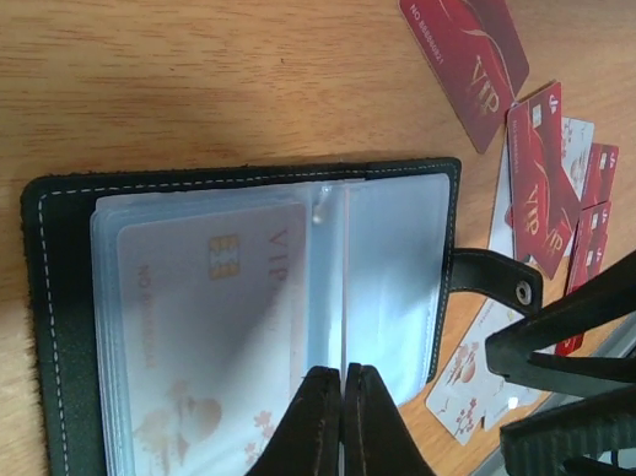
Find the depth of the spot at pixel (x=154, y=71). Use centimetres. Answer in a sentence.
The camera sees the spot at pixel (x=154, y=71) at a depth of 11.6 centimetres.
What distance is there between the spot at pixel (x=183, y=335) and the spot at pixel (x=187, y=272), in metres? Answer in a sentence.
Measured in 3D, the distance from the spot at pixel (x=183, y=335) to the spot at pixel (x=187, y=272) is 0.017 metres.
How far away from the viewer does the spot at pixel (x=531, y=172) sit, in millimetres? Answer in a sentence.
The depth of the spot at pixel (x=531, y=172) is 248 millimetres.
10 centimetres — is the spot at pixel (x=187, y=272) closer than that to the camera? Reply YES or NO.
NO
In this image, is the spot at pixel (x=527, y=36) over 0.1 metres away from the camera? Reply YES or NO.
YES
